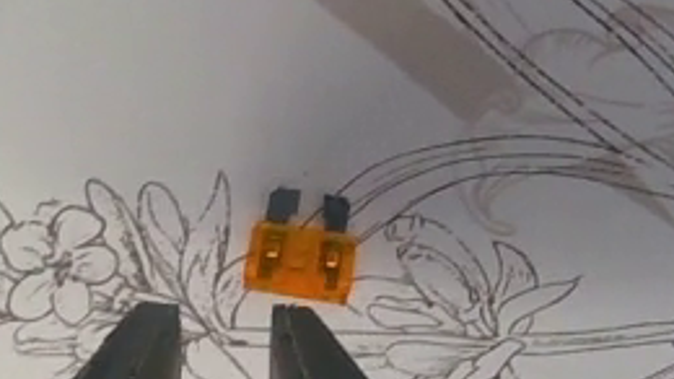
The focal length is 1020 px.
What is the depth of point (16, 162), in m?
0.177
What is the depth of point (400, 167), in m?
0.176
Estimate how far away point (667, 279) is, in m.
0.179
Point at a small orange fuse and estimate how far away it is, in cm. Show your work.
Position in the image: (302, 263)
Opposite edges: (252, 236), (354, 253)
Size in pixels = sqrt((354 - 252)^2 + (253 - 236)^2) = 103 px
Actual size: about 1.8 cm
Distance = focal length * actual size / size in pixels = 1020 * 1.8 / 103 = 17.8 cm
